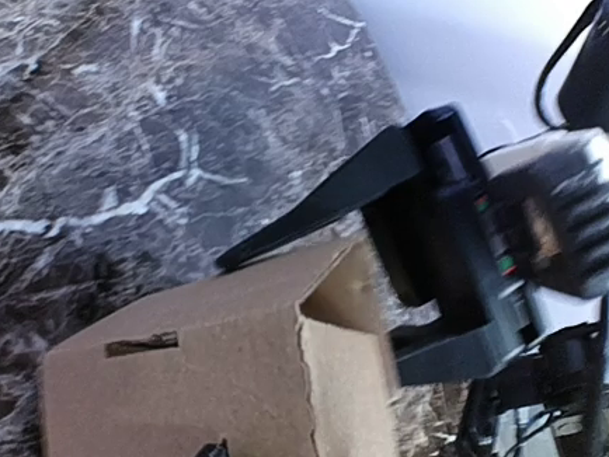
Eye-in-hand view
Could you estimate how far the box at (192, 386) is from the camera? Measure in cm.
11.0 centimeters
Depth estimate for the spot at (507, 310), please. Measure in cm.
16.5 centimeters
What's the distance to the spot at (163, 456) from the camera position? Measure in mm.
109 millimeters
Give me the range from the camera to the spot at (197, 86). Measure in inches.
11.0 inches
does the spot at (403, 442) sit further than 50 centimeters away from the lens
No
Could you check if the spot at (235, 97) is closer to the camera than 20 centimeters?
No
